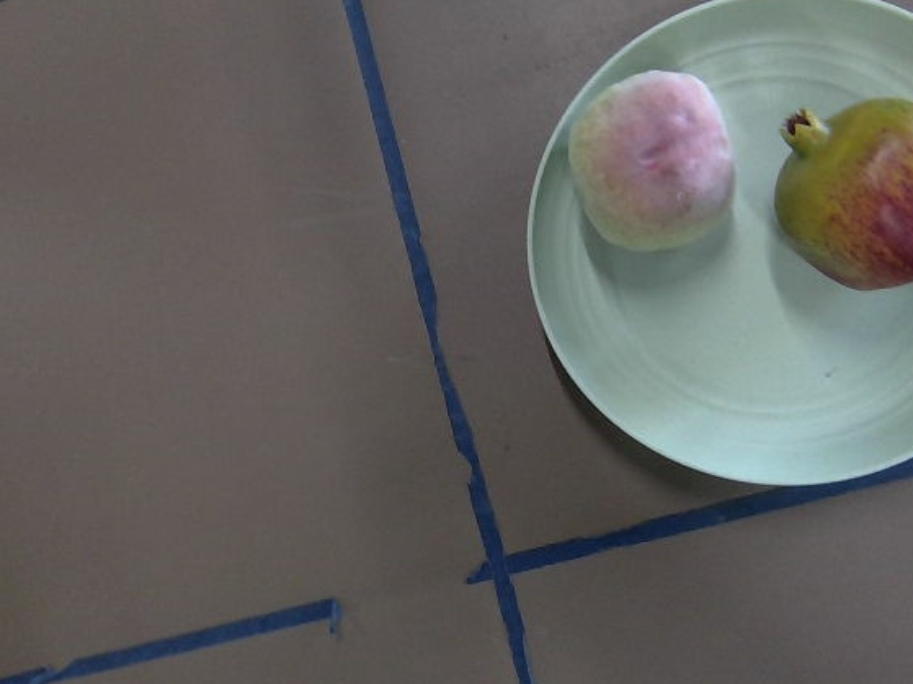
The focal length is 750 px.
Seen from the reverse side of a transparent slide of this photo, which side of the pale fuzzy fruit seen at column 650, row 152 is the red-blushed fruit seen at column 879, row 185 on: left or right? left
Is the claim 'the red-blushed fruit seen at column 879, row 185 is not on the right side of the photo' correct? no
